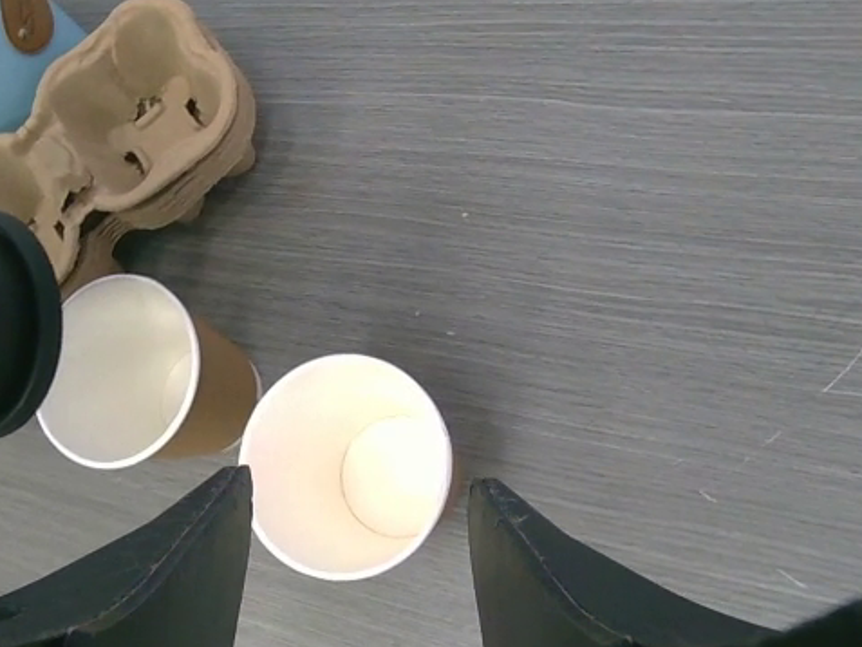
Quick one: lateral offset from the jaws to the brown paper cup at pixel x=152, y=382 in mm? A rough figure will do. Count right as positive.
-105
At what distance from the camera does the brown paper cup at pixel x=152, y=382 appear in mm? A rough figure will do.
350
